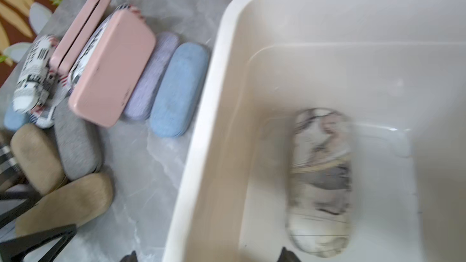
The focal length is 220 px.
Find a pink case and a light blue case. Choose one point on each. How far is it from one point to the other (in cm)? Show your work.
Pink case: pixel (122, 52), depth ≈ 32.4 cm
Light blue case: pixel (180, 88), depth ≈ 34.0 cm
Difference across the image ≈ 9.7 cm
Depth difference = 34.0 - 32.4 = 1.6 cm
Distance = √(difference across the image² + depth difference²) = √(9.7² + 1.6²) = 9.8 cm
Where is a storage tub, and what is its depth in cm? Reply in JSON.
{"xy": [385, 44], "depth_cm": 17.1}
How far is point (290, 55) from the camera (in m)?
0.206
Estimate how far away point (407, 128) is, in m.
0.253
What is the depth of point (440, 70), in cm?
17.9
